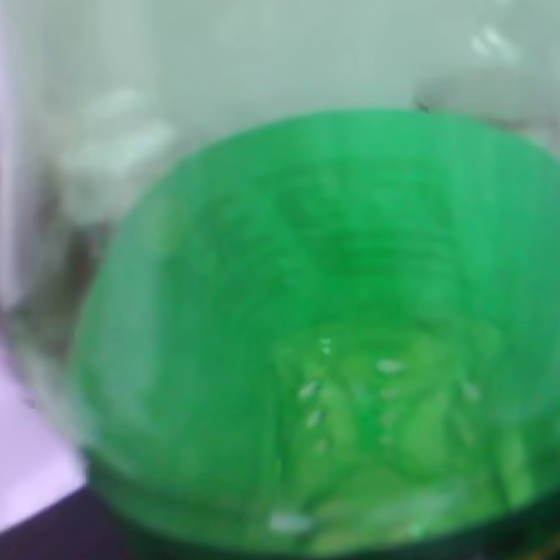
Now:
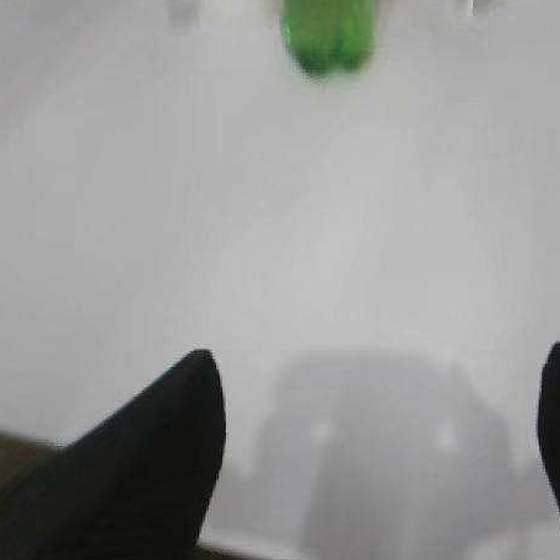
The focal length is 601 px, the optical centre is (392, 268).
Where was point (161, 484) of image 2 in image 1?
on the gripper
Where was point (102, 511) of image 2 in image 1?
on the gripper
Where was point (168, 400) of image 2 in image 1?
on the gripper
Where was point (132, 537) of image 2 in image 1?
on the gripper
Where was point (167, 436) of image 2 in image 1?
on the gripper
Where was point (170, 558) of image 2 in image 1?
on the gripper
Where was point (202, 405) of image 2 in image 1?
on the gripper
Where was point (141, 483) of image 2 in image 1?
on the gripper
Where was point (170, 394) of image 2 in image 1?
on the gripper
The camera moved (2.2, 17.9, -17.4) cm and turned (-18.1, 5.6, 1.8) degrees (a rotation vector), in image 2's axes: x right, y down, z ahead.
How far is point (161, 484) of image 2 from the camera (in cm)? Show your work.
Match in image 1: it moves with the camera, so can't triangulate
Depth ~ 9.1 cm
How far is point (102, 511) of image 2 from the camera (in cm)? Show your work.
Match in image 1: it moves with the camera, so can't triangulate
Depth ~ 7.2 cm
